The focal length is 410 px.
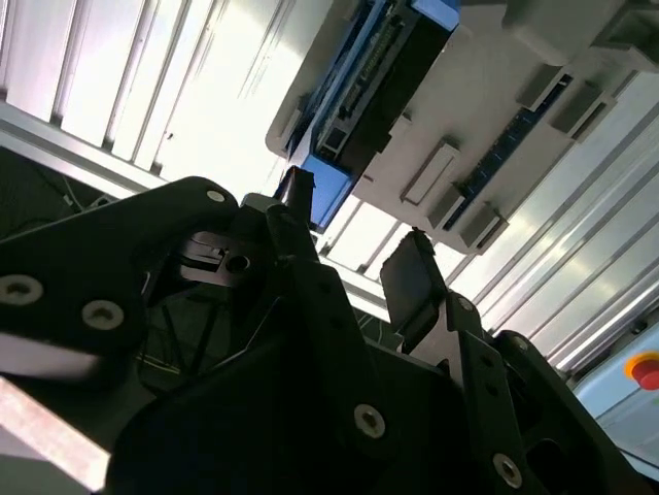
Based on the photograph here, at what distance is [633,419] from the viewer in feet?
1.466

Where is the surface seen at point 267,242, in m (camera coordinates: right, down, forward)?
(-0.015, -0.001, 0.104)

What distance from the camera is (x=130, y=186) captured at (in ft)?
1.113

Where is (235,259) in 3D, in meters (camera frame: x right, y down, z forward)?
(-0.024, 0.004, 0.105)

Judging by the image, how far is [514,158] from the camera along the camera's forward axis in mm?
321

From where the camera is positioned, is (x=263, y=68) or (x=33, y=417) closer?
(x=33, y=417)

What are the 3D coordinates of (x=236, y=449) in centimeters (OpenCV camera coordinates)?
(-1.3, 3.0, 6.0)

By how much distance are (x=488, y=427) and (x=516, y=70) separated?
285 millimetres

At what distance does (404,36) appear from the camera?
0.477 feet

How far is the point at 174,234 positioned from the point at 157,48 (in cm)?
25.7

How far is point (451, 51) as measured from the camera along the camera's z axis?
280 millimetres

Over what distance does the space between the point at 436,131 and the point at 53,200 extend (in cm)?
127.8

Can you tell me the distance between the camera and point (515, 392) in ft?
0.345

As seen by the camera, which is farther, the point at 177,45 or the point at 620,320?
the point at 620,320

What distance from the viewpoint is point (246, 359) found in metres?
0.074

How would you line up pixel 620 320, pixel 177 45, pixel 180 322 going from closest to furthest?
1. pixel 177 45
2. pixel 620 320
3. pixel 180 322

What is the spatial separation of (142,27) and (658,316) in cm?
51.2

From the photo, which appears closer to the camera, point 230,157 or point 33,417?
point 33,417

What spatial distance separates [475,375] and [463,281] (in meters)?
0.320

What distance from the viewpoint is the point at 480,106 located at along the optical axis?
300 mm

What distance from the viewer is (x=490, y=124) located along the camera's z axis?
0.306 metres

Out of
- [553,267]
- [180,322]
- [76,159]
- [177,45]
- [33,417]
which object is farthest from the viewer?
[180,322]

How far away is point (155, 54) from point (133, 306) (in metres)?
0.280
